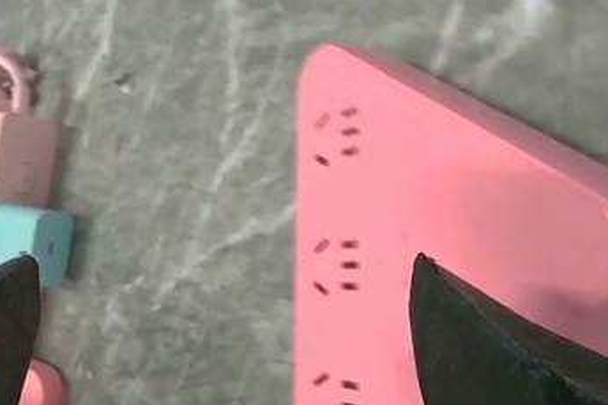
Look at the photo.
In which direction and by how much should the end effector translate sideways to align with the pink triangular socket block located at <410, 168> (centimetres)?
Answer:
Right by 5.1 centimetres
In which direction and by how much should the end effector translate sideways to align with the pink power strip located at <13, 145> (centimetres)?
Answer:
Left by 13.5 centimetres
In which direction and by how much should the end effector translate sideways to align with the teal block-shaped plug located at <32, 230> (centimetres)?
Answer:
Left by 11.2 centimetres
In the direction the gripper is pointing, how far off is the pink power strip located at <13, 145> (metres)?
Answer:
0.204 metres
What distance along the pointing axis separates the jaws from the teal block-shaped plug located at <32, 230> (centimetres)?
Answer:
14.6 centimetres
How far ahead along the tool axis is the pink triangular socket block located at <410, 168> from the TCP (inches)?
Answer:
1.9 inches
